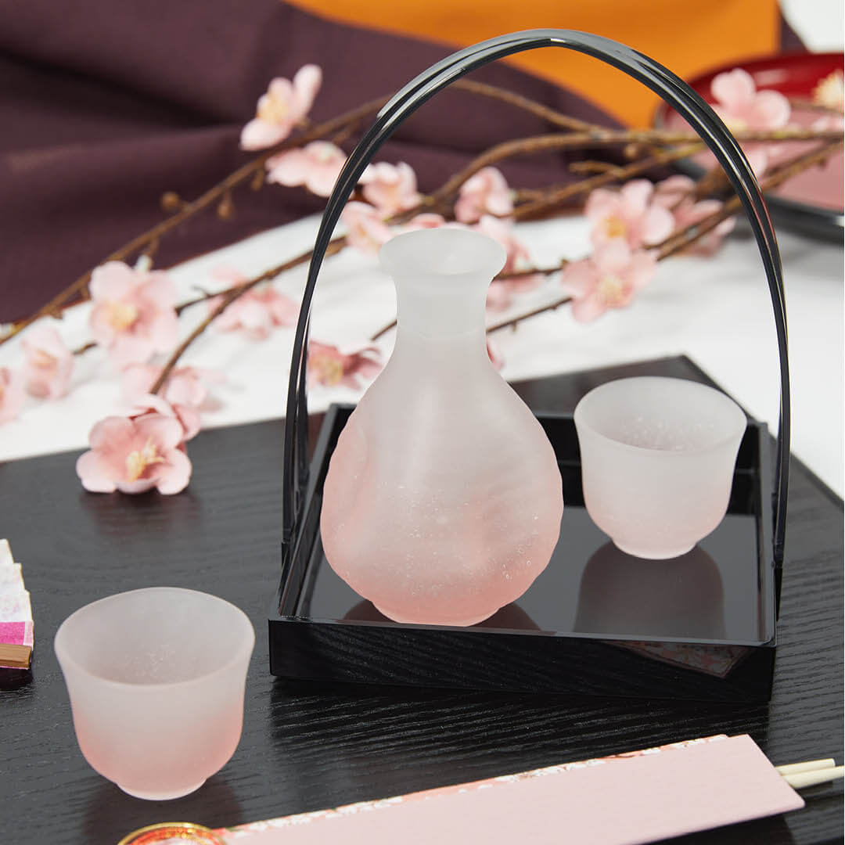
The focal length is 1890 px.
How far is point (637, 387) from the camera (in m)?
0.750
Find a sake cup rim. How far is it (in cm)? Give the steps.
Pixel: (153, 684)
Opposite edges: (53, 647), (254, 639)
Size in pixels = sqrt((254 - 53)**2 + (647 - 639)**2) = 201 px
Actual size ~ 6.4 cm
Depth = focal length * actual size / size in pixels = 1890 * 6.4 / 201 = 60.2 cm
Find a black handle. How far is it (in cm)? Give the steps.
Pixel: (443, 80)
Opposite edges: (303, 300), (742, 156)
Size in pixels = sqrt((742 - 303)**2 + (300 - 156)**2) = 462 px
Actual size ~ 15.4 cm
Depth = focal length * actual size / size in pixels = 1890 * 15.4 / 462 = 63.0 cm
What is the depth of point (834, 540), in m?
0.765
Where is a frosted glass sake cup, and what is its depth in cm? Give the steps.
Pixel: (157, 687)
Opposite edges: (154, 587), (159, 799)
Size in pixels = sqrt((159 - 154)**2 + (799 - 587)**2) = 212 px
Actual size ~ 6.8 cm
Depth = focal length * actual size / size in pixels = 1890 * 6.8 / 212 = 60.6 cm
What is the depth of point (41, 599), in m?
0.725
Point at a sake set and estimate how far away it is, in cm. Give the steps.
Pixel: (498, 476)
Opposite edges: (411, 80), (589, 688)
Size in pixels = sqrt((589 - 411)**2 + (688 - 80)**2) = 634 px
Actual size ~ 22.1 cm
Depth = focal length * actual size / size in pixels = 1890 * 22.1 / 634 = 65.9 cm
